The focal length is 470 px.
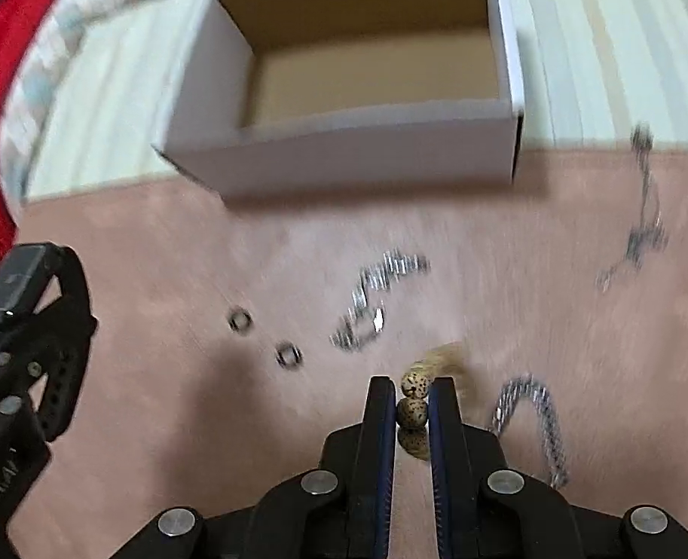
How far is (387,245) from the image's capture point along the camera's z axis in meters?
0.251

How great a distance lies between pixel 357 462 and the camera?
83 millimetres

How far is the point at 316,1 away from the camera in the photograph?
0.865 ft

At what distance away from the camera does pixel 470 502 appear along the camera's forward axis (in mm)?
71

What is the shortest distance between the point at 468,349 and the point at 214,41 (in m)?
0.243

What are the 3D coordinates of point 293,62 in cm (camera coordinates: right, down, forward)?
(-3.9, -15.1, 30.0)

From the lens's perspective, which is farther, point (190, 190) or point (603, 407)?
point (190, 190)

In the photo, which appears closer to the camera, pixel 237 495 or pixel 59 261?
pixel 59 261

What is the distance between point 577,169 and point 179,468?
293 mm

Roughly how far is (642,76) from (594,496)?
0.828ft

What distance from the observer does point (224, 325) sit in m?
0.269

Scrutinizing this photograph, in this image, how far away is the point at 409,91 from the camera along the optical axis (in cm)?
26.7

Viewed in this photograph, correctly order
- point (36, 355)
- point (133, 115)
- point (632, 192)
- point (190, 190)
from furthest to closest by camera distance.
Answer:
point (133, 115), point (190, 190), point (632, 192), point (36, 355)

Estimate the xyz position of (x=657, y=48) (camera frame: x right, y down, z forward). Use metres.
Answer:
(0.203, -0.156, 0.229)

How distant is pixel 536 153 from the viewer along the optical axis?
238 millimetres

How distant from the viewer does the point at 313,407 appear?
0.242m

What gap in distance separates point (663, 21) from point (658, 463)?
29.1cm

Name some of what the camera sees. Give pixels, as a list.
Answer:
- wooden bead bracelet (414,394)
- thin necklace (644,228)
- thick silver chain (551,426)
- small silver bracelet (364,293)
